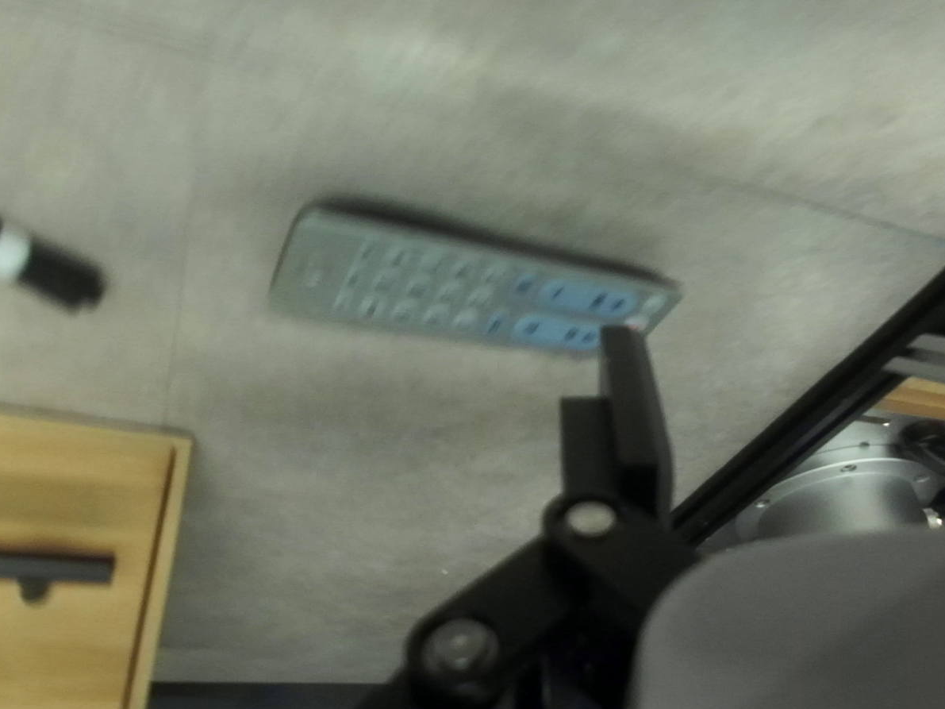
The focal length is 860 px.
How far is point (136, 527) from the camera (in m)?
0.370
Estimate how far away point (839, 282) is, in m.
0.373
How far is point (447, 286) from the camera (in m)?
0.306
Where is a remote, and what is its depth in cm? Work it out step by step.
Location: (450, 279)
Endpoints: (282, 249), (662, 317)
Span in pixels = sqrt((662 - 282)^2 + (317 - 249)^2) = 386 px
Actual span: about 14.9 cm
Depth = focal length * actual span / span in pixels = 860 * 14.9 / 386 = 33.2 cm
